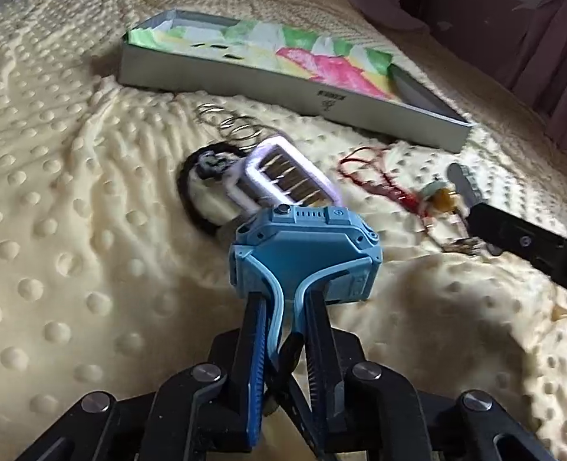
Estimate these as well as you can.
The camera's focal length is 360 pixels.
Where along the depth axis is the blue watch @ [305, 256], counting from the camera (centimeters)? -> 12.4 cm
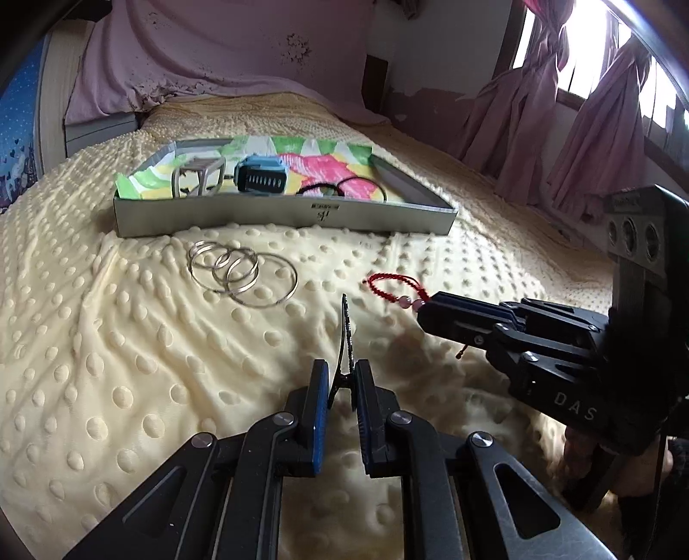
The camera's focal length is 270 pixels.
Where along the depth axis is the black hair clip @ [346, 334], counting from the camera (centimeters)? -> 14.3 cm
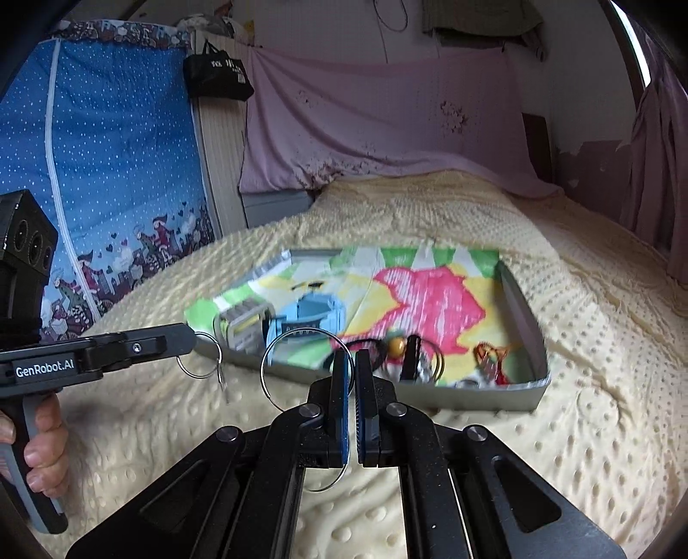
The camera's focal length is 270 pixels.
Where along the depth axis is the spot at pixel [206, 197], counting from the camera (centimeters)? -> 111.6 cm
